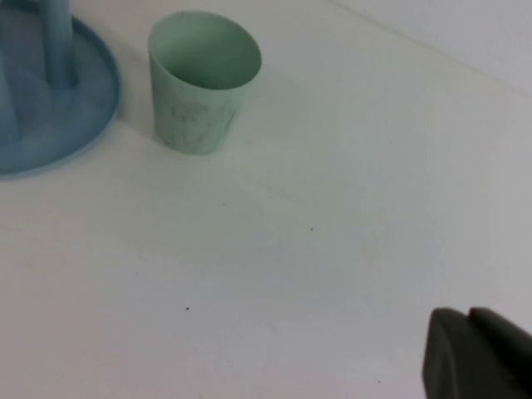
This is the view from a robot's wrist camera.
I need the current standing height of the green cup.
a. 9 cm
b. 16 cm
a.
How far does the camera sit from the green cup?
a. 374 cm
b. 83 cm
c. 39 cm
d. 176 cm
c.
